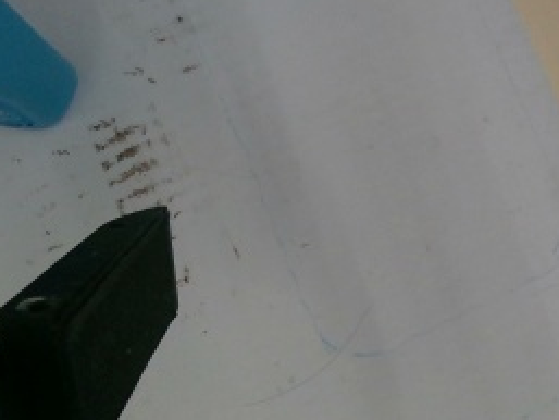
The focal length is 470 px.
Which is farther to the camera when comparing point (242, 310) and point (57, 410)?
point (242, 310)

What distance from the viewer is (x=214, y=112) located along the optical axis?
0.286 m

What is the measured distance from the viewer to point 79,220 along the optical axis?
0.909 feet

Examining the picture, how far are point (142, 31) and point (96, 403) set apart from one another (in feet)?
0.857

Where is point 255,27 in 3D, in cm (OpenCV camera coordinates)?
(-1.4, -11.3, 29.2)

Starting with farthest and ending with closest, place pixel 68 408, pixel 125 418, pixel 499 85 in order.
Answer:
1. pixel 499 85
2. pixel 125 418
3. pixel 68 408

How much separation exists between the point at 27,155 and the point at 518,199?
11.48 inches

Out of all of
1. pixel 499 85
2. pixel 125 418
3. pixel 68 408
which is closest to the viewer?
pixel 68 408

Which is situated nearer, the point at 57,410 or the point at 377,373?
the point at 57,410

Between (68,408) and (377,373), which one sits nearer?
(68,408)

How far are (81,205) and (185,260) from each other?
0.215 feet

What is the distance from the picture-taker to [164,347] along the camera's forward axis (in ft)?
0.887

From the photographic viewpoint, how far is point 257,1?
294 mm

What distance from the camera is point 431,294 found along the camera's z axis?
0.903 feet

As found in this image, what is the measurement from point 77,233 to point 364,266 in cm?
16.3

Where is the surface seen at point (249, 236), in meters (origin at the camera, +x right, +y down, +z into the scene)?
(-0.017, 0.015, 0.278)

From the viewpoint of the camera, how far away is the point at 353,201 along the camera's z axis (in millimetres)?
281

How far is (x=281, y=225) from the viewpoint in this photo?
0.915 ft

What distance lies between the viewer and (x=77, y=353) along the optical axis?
0.221 ft

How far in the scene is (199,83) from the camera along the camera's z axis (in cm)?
28.7

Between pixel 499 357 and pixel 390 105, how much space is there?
167 millimetres

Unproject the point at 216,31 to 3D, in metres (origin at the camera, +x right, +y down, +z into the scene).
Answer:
(-0.038, -0.109, 0.291)

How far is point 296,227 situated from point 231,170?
1.99 inches
